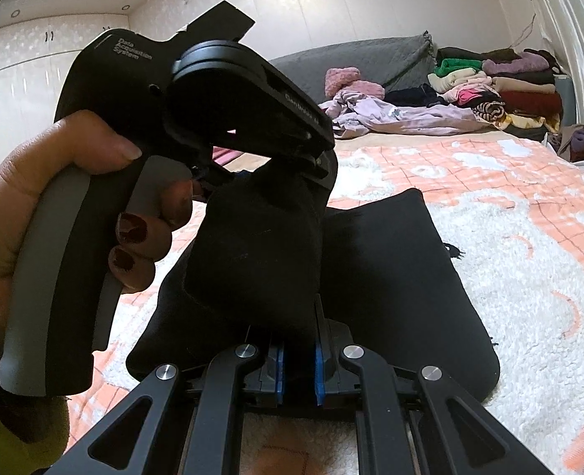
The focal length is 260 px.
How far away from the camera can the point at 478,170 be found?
0.332 meters

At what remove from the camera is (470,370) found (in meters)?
0.091

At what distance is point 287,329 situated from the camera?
0.086m

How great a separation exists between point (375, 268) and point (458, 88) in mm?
1623

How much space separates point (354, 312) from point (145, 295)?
24.0 centimetres

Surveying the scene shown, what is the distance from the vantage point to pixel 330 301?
0.160m

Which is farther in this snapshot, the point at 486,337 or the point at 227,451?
the point at 486,337

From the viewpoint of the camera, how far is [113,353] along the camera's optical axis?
181mm

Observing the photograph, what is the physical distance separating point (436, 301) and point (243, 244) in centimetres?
12.2

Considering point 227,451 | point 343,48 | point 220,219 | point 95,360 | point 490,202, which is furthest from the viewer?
point 343,48

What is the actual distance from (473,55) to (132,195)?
195.9cm

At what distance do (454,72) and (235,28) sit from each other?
172.0cm

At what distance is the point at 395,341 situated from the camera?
12.4cm

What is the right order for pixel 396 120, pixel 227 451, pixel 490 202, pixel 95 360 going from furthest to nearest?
pixel 396 120, pixel 490 202, pixel 95 360, pixel 227 451

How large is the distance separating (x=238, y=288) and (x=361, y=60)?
210.2 centimetres

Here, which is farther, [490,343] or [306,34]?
[306,34]

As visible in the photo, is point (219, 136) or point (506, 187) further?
point (506, 187)

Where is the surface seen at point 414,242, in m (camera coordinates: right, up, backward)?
(0.096, -0.004, -0.183)

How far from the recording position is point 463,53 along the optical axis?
1048mm

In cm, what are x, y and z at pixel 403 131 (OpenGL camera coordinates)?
(35.1, 33.6, -70.6)

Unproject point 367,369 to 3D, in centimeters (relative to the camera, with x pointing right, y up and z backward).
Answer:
(2.2, -3.9, -6.6)

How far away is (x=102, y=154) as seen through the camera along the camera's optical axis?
0.066 metres

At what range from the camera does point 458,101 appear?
113.7 cm
